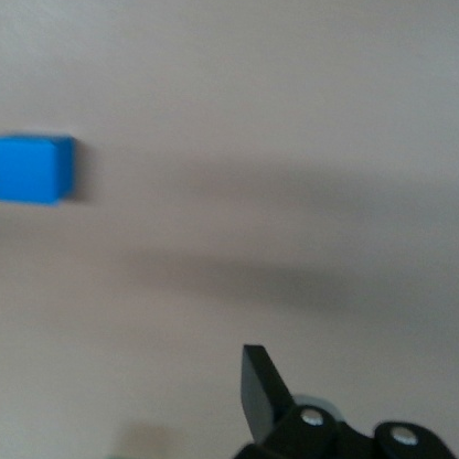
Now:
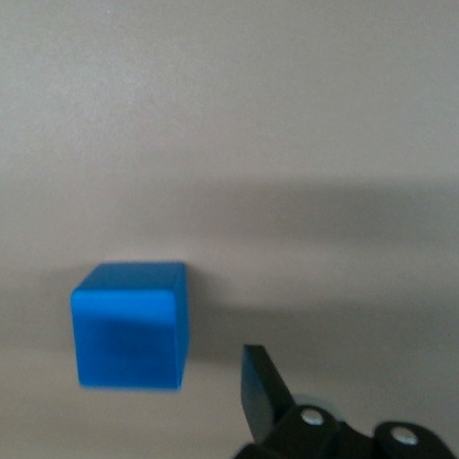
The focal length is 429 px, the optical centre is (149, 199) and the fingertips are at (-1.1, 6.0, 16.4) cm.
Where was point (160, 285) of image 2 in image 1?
[50, 141]
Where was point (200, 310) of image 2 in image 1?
[82, 169]
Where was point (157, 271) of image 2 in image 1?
[53, 138]
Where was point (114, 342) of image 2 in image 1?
[18, 170]
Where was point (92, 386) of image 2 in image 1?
[4, 200]
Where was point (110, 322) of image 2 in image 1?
[17, 159]
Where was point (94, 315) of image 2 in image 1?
[7, 154]
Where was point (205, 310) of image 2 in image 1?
[85, 170]
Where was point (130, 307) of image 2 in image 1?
[29, 151]
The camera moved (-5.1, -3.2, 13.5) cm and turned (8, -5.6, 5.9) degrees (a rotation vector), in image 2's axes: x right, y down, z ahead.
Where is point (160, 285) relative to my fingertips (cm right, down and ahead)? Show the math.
Same point in image 1: (50, 141)
Lens distortion: small
Without the rotation = (50, 141) rotated by (-8, 5.6, -5.9) degrees = (92, 210)
Parallax in y = 210 - 285 = -75 px
Pixels from centre = 210 - 199 = 11 px
Depth = (focal length * move down - pixels from centre * move ahead) / parallax = (429 * (-3.2) - 11 * 13.5) / (-75) = (-1372.8 - 148.5) / (-75) = -1521.3 / (-75) = 20.3 cm
Right of the camera = (x - centre x) * depth / focal length = (160 - 149) * 20.3 / 429 = 0.5 cm
Down from the camera = (y - centre y) * depth / focal length = (285 - 199) * 20.3 / 429 = 4.1 cm
From the fingertips = (right, down, depth) - fingertips = (0.5, 4.1, 20.3) - (-1.1, 6.0, 16.4) = (1.6, -1.9, 3.9) cm
Between the fingers? no
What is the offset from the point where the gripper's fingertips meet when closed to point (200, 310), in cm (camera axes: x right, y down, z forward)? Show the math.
Same point in image 1: (82, 169)
Lens distortion: small
Without the rotation = (82, 169) rotated by (-8, 5.6, -5.9) degrees = (125, 234)
Parallax in y = 234 - 310 = -76 px
Pixels from centre = 234 - 199 = 35 px
Depth = (focal length * move down - pixels from centre * move ahead) / parallax = (429 * (-3.2) - 35 * 13.5) / (-76) = (-1372.8 - 472.5) / (-76) = -1845.3 / (-76) = 24.3 cm
Right of the camera = (x - centre x) * depth / focal length = (200 - 149) * 24.3 / 429 = 2.9 cm
Down from the camera = (y - centre y) * depth / focal length = (310 - 199) * 24.3 / 429 = 6.3 cm
From the fingertips = (right, down, depth) - fingertips = (2.9, 6.3, 24.3) - (-1.1, 6.0, 16.4) = (4.0, 0.3, 7.9) cm
Between the fingers? no
